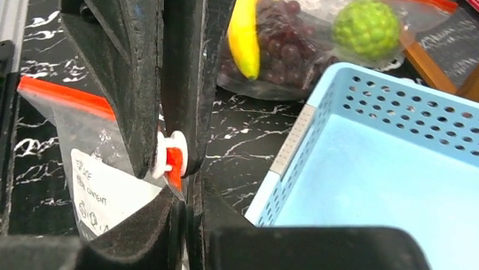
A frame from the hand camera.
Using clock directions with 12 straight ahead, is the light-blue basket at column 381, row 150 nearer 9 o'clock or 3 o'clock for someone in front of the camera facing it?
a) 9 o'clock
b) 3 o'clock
a
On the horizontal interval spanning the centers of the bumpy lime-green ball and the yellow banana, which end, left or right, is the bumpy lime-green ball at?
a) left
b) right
b
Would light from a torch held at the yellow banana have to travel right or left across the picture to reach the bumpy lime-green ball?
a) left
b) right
b
